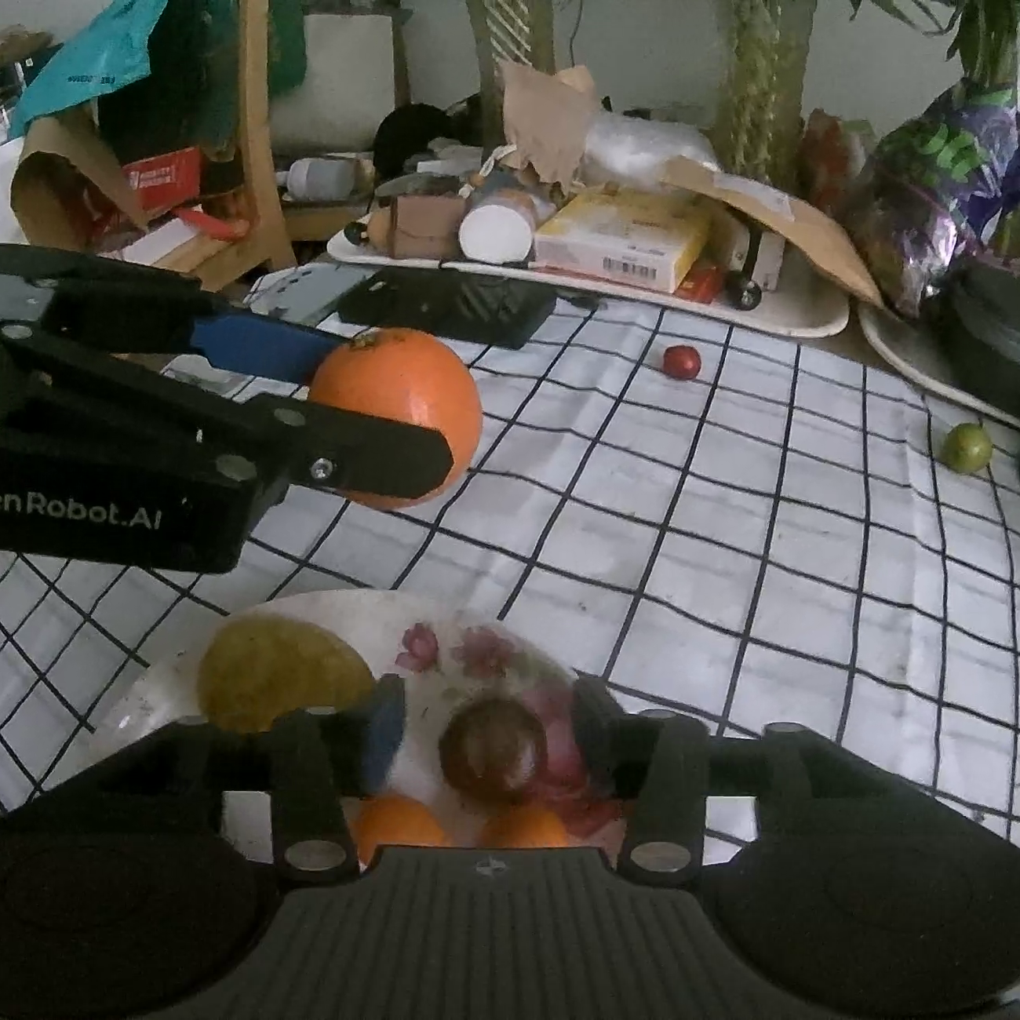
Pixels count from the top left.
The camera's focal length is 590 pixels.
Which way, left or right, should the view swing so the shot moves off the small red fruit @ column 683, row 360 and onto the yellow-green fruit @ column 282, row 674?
left

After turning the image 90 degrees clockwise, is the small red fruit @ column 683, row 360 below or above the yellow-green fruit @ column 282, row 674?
below

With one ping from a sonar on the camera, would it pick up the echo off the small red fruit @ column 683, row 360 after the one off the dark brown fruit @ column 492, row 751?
yes

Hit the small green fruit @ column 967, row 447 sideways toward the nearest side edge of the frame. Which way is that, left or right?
right

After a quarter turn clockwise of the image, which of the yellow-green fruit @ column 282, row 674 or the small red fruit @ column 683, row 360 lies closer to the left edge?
the yellow-green fruit

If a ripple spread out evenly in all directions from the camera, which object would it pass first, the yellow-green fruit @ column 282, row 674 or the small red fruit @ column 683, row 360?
the yellow-green fruit

